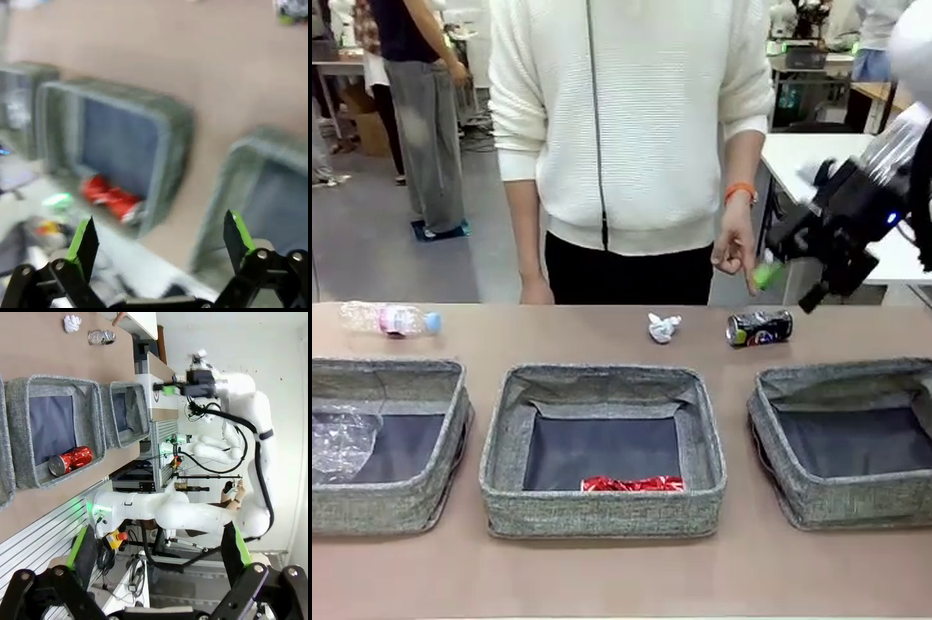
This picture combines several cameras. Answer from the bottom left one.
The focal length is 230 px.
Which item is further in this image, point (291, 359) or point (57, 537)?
point (291, 359)

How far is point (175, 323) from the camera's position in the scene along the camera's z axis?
296.4 cm

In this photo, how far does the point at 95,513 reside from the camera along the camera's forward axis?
95.9 cm

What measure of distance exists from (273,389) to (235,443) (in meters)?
1.609

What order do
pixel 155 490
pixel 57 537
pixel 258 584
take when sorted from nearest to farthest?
pixel 258 584
pixel 57 537
pixel 155 490

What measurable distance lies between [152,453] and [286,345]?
2638mm

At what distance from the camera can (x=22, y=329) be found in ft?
1.298

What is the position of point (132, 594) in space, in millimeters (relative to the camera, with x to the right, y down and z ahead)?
(-106, 684, 1106)

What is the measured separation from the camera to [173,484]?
8.020 feet

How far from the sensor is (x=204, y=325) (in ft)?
9.713

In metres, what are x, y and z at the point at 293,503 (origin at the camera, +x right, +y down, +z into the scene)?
(2.230, 0.576, 3.221)

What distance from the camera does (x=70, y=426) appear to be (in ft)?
1.974

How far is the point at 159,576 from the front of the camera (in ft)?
11.797

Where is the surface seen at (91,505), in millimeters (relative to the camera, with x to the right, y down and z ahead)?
(-266, 168, 957)

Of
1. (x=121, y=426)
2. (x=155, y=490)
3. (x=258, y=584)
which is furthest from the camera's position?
(x=155, y=490)

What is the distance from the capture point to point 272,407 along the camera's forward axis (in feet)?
9.915

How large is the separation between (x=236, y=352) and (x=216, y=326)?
0.486m

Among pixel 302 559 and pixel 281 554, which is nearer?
pixel 302 559

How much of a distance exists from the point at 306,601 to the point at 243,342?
3589 millimetres

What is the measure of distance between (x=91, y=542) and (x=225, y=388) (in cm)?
66.1

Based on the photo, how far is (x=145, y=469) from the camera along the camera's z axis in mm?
2523

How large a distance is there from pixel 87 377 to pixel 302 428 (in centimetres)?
330.8

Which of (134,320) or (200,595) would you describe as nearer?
(134,320)
